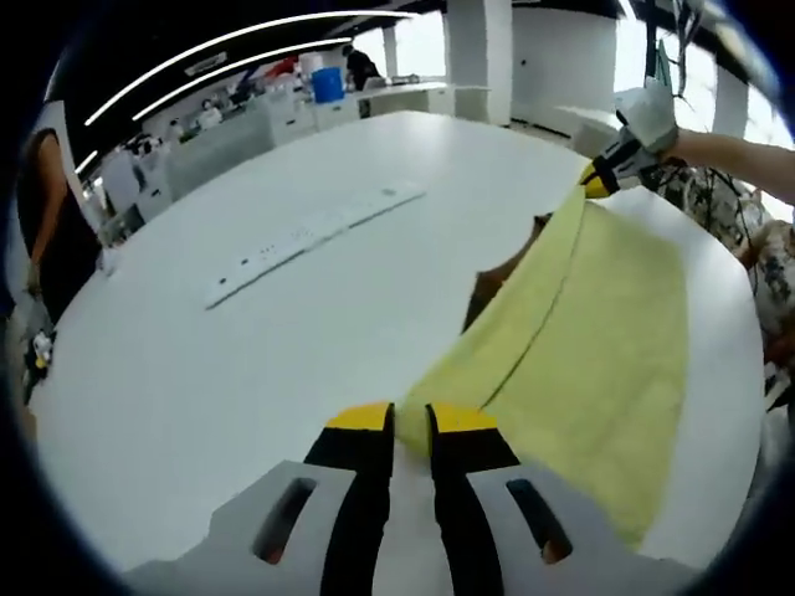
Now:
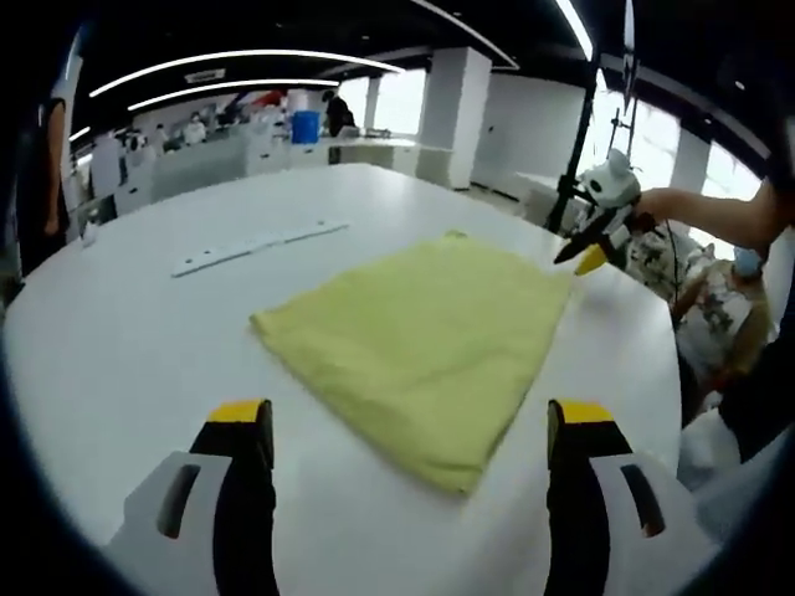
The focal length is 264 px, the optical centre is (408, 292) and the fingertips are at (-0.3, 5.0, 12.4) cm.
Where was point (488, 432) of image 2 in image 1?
[654, 485]
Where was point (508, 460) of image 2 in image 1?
[672, 513]
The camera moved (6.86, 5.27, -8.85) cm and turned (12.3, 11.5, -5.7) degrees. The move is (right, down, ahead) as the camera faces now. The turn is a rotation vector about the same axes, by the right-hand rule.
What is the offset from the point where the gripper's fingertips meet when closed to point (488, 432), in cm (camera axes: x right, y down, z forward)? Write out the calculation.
Match in image 1: (654, 485)
Lens distortion: too large to triangulate
Depth ~ 16.1 cm
Right of the camera ~ 5.7 cm
Down from the camera ~ 9.9 cm
Offset = (right, down, depth) - fingertips = (5.7, 9.9, 16.1) - (-0.3, 5.0, 12.4) = (6.0, 4.9, 3.7) cm
Is that point where the fingertips would close? no
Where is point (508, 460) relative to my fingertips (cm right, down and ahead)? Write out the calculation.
Match in image 1: (672, 513)
Lens distortion: too large to triangulate
Depth ~ 14.4 cm
Right of the camera ~ 6.8 cm
Down from the camera ~ 11.4 cm
Offset = (right, down, depth) - fingertips = (6.8, 11.4, 14.4) - (-0.3, 5.0, 12.4) = (7.1, 6.4, 2.0) cm
Is that point where the fingertips would close? no
